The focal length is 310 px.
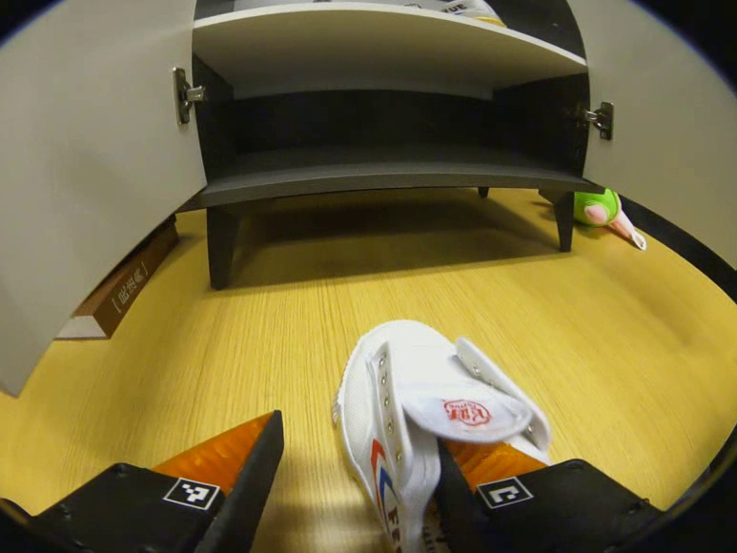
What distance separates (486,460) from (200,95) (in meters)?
0.317

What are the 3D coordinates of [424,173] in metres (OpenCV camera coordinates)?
(0.048, -0.099, 0.240)

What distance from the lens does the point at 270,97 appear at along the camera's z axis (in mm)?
382

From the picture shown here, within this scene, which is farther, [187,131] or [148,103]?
[187,131]

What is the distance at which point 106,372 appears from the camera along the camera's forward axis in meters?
0.184

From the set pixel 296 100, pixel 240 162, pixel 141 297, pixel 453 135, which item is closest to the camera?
pixel 141 297

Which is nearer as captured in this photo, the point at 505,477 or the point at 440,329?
the point at 505,477

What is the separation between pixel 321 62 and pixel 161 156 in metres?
0.291

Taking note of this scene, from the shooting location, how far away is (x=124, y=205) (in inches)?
4.60

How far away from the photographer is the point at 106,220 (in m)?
0.103

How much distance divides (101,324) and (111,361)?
1.81 inches

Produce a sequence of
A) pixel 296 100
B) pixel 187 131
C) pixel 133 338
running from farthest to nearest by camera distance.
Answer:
pixel 296 100 > pixel 133 338 > pixel 187 131

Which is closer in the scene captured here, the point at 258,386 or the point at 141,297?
the point at 258,386

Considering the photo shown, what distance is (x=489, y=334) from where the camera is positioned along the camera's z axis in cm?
23.2

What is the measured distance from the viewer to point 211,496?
0.058 m

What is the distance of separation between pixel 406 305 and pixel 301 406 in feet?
0.443

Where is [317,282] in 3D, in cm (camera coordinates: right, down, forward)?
(-5.0, 0.7, 30.0)

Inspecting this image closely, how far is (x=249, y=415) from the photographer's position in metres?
0.170

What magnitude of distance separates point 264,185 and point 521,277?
27.2cm

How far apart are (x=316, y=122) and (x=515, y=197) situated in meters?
0.399

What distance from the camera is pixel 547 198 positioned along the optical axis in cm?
32.0

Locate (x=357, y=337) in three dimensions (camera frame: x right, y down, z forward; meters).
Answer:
(-0.009, 0.055, 0.234)

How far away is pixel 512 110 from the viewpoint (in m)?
0.395
